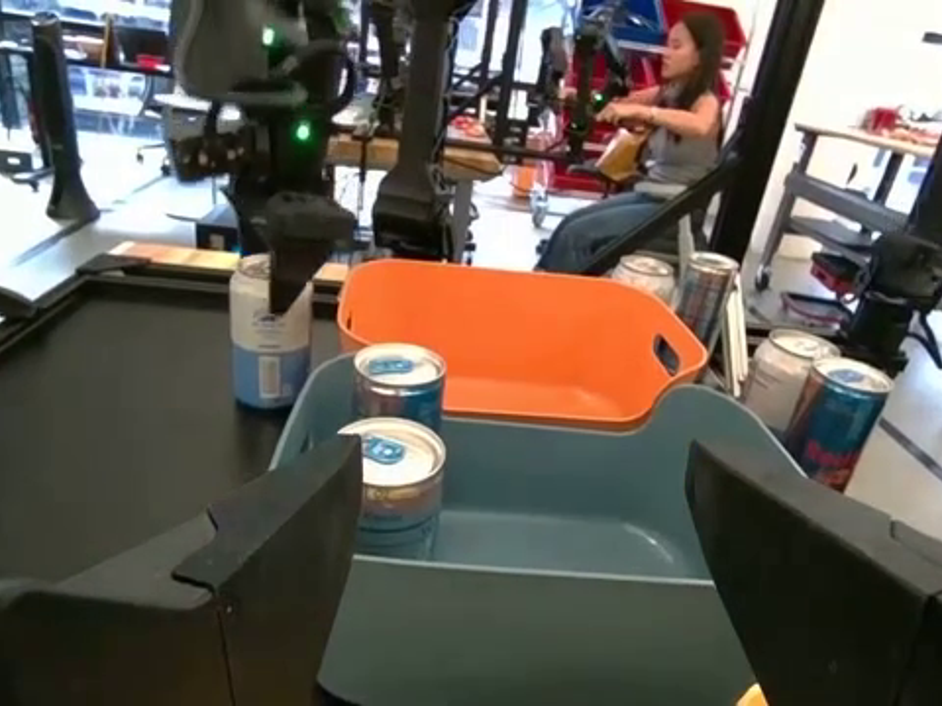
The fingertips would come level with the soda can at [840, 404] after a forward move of 12.0 inches.
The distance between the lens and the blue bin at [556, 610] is 10.5 inches.
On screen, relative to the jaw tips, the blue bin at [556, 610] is lower.
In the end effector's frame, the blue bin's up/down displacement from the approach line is 5.3 inches down.
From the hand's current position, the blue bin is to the right.
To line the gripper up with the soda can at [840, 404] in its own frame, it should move 9.7 inches to the right and 4.9 inches down.
